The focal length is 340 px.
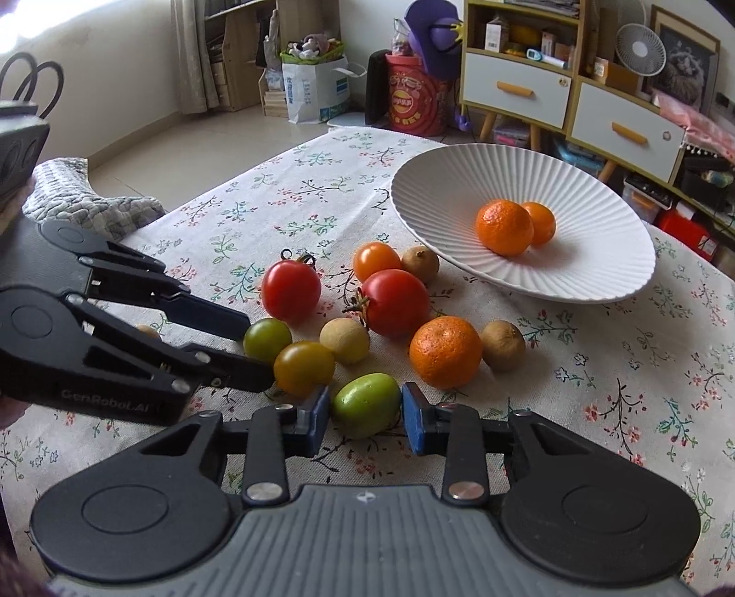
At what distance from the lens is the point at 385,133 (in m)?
0.41

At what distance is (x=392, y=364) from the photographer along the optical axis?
18.3 centimetres

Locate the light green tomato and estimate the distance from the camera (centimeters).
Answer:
[365, 404], 13.2 centimeters

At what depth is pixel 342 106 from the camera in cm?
140.4

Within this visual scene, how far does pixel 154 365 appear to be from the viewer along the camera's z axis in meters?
0.11

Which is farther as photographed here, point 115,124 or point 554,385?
point 115,124

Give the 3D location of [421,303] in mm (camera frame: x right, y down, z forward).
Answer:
(31, -5, 182)

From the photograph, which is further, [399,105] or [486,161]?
[399,105]

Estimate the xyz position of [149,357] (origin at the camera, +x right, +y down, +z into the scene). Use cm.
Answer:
(-8.2, 1.7, 11.1)

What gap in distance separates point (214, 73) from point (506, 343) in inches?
89.31

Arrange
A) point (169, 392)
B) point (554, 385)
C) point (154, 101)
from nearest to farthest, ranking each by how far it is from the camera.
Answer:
point (169, 392) → point (554, 385) → point (154, 101)

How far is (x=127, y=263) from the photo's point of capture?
15.6cm

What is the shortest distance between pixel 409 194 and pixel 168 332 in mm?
196

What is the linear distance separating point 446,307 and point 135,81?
2.32 meters

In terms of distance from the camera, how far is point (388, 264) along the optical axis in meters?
0.21

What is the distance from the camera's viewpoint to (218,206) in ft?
1.03

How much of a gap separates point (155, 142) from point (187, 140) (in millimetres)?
314

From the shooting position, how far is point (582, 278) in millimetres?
187
